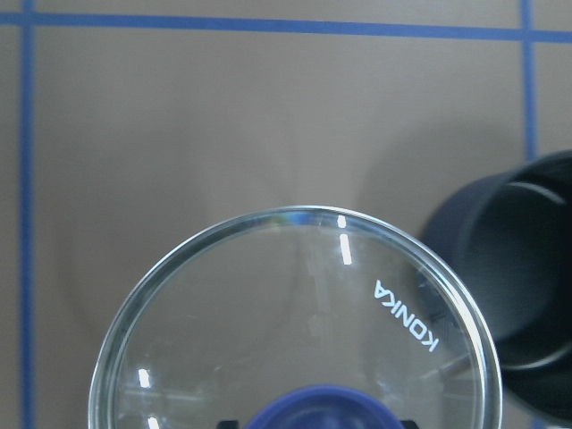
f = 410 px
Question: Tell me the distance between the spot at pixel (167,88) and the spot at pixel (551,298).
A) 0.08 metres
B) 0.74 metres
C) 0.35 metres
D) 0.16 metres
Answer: C

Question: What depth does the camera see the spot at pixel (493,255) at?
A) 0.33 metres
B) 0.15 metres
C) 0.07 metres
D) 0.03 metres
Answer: A

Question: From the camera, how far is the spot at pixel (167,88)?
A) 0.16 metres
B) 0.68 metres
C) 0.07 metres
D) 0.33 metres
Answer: D

